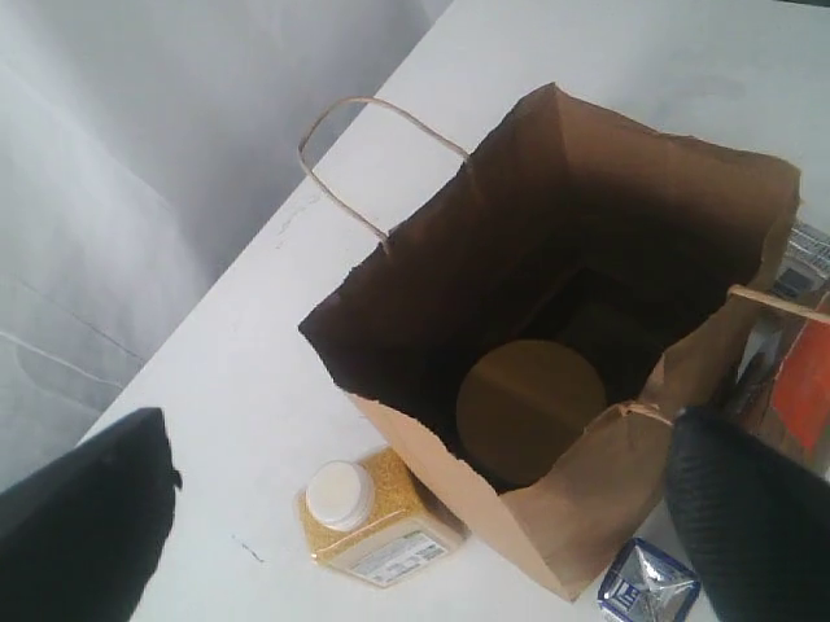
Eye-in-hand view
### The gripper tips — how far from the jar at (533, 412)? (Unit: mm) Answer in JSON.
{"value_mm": 284}

